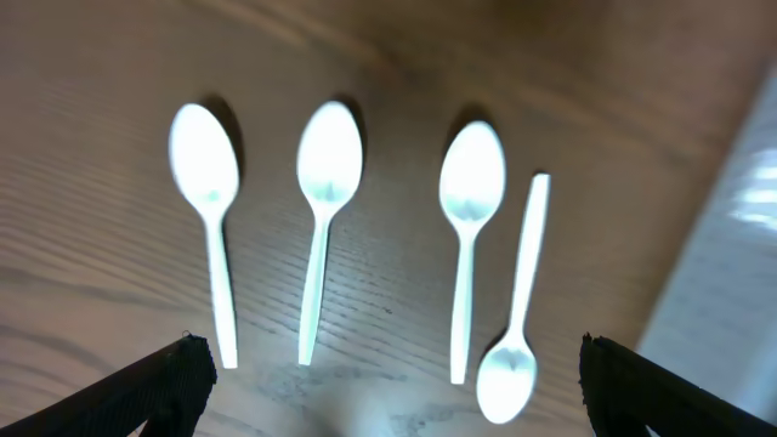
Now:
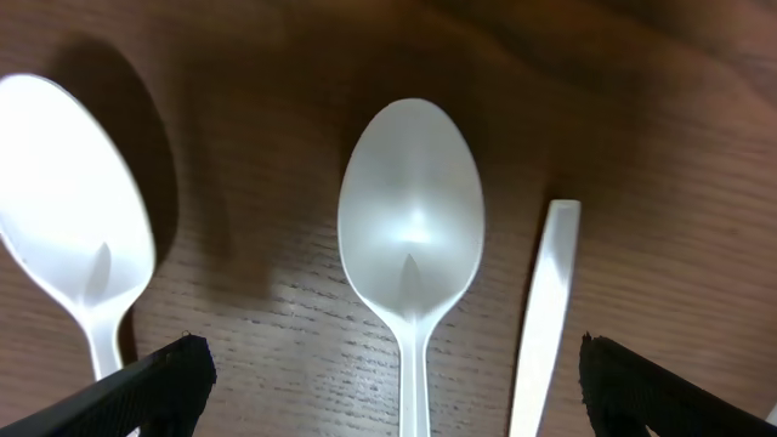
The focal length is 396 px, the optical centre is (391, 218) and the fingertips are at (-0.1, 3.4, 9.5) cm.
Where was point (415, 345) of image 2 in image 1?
[468, 239]
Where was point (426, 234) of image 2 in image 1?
[477, 189]
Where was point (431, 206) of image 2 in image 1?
[481, 175]
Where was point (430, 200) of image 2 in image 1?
[481, 172]
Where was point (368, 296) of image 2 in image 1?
[449, 212]
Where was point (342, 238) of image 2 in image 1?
[441, 186]
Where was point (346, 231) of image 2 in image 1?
[443, 183]
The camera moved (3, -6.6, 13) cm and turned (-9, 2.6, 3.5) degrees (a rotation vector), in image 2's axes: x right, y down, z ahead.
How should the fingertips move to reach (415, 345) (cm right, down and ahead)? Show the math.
In image 1: (468, 239)
Lens distortion: small
Without the rotation = (468, 239) rotated by (9, -2.6, -3.5) degrees = (449, 173)
Parallax in y = 173 - 345 = -172 px
Pixels from centre = 173 - 218 = -45 px
Depth = (focal length * move down - pixels from centre * move ahead) / parallax = (396 * (-6.6) - (-45) * 13) / (-172) = (-2613.6 - (-585)) / (-172) = -2028.6 / (-172) = 11.8 cm
Right of the camera = (x - centre x) * depth / focal length = (415 - 391) * 11.8 / 396 = 0.7 cm
Down from the camera = (y - centre y) * depth / focal length = (345 - 218) * 11.8 / 396 = 3.8 cm
Offset = (right, down, depth) - fingertips = (0.7, 3.8, 11.8) - (-0.1, 3.4, 9.5) = (0.8, 0.4, 2.3) cm
Is that point where the fingertips would close? no
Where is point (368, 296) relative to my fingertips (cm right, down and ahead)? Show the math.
In image 1: (449, 212)
Lens distortion: small
Without the rotation = (449, 212) rotated by (9, -2.6, -3.5) degrees = (429, 146)
Parallax in y = 146 - 296 = -150 px
Pixels from centre = 146 - 218 = -72 px
Depth = (focal length * move down - pixels from centre * move ahead) / parallax = (396 * (-6.6) - (-72) * 13) / (-150) = (-2613.6 - (-936)) / (-150) = -1677.6 / (-150) = 11.2 cm
Right of the camera = (x - centre x) * depth / focal length = (368 - 391) * 11.2 / 396 = -0.7 cm
Down from the camera = (y - centre y) * depth / focal length = (296 - 218) * 11.2 / 396 = 2.2 cm
Offset = (right, down, depth) - fingertips = (-0.7, 2.2, 11.2) - (-0.1, 3.4, 9.5) = (-0.6, -1.2, 1.7) cm
Is that point where the fingertips would close? no
